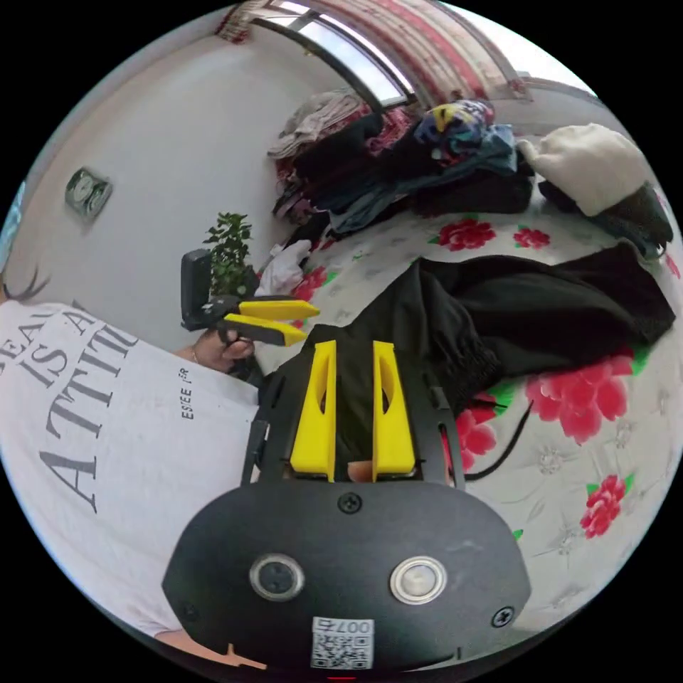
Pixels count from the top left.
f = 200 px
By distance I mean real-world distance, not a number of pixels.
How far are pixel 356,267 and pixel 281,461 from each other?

52.8 centimeters

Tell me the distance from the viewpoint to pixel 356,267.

51.7 centimeters

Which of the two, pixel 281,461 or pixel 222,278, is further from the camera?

pixel 222,278

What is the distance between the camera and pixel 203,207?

76.7 centimeters

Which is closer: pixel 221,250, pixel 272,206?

pixel 221,250

